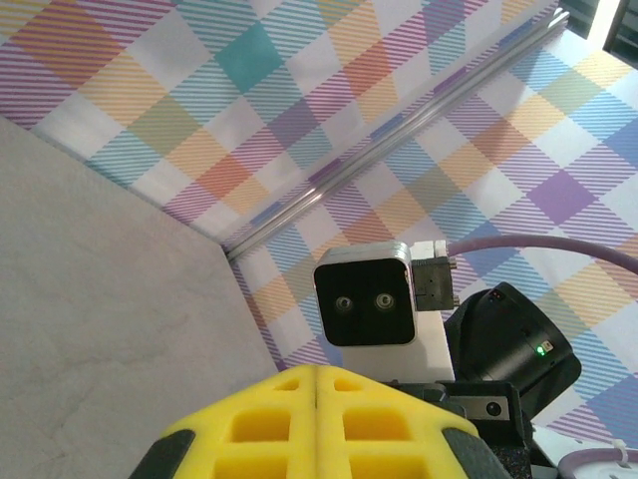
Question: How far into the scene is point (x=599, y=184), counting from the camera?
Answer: 29 in

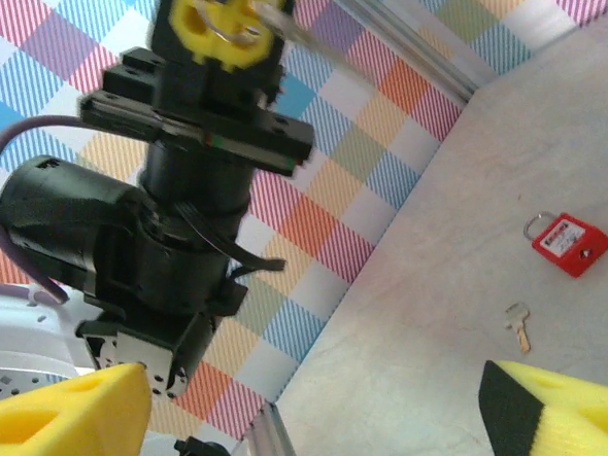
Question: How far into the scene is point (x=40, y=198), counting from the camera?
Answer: 8 in

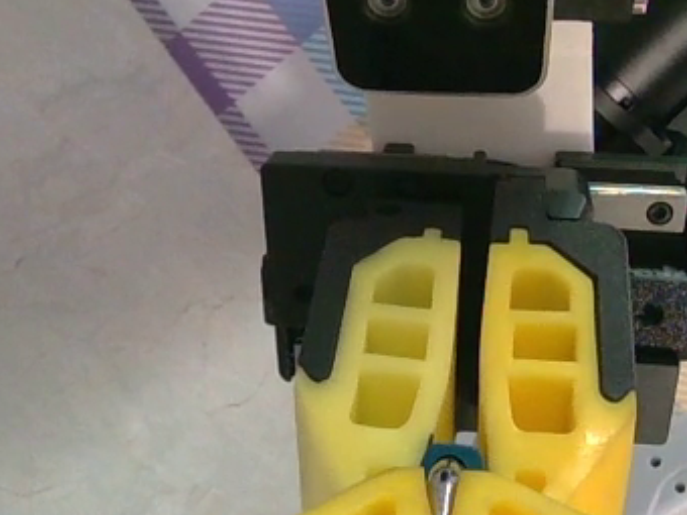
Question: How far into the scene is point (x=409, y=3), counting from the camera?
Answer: 6 in

